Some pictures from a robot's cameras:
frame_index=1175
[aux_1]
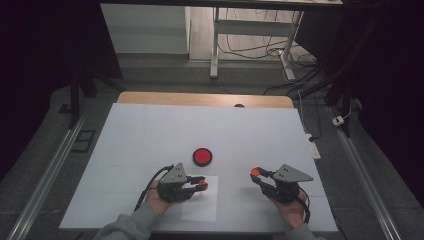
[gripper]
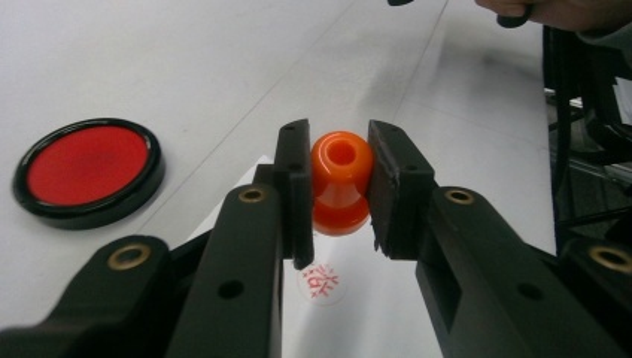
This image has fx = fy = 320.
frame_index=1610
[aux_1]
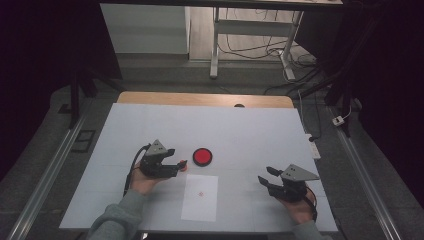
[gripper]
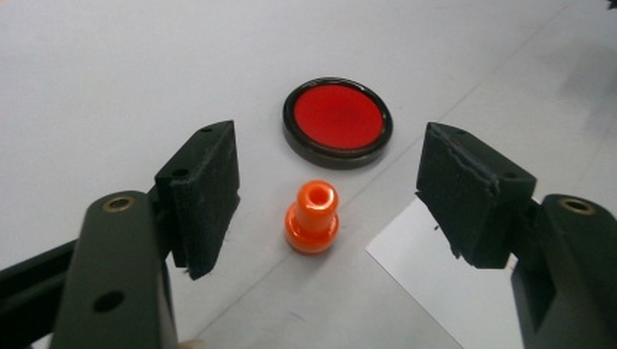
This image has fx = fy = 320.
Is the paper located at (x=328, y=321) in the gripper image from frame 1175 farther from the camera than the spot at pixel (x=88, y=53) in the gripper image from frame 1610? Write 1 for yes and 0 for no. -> 0
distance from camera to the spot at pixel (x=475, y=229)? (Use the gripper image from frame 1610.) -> 8.3 cm.
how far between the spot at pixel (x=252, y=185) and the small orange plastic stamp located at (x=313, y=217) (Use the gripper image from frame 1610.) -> 5.4 cm.
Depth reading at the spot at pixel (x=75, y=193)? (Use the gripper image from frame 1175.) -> 15.6 cm.
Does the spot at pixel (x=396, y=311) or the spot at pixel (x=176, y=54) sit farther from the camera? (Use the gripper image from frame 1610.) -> The spot at pixel (x=176, y=54).
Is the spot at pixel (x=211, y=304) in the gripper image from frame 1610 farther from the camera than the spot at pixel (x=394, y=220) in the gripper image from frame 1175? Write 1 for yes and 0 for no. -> 1
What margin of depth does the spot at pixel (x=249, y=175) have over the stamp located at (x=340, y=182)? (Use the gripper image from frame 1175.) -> 9.6 cm.
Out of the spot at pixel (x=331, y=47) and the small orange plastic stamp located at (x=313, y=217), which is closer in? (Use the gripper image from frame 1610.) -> The small orange plastic stamp located at (x=313, y=217).
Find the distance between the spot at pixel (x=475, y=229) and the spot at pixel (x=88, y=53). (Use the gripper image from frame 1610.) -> 25.8 cm.
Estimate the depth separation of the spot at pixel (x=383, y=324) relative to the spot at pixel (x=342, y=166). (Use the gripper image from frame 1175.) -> 5.2 cm.
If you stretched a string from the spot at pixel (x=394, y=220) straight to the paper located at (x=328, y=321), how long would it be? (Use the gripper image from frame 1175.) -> 7.9 cm.
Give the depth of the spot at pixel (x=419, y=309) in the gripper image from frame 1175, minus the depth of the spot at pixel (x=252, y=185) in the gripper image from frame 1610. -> -2.6 cm.
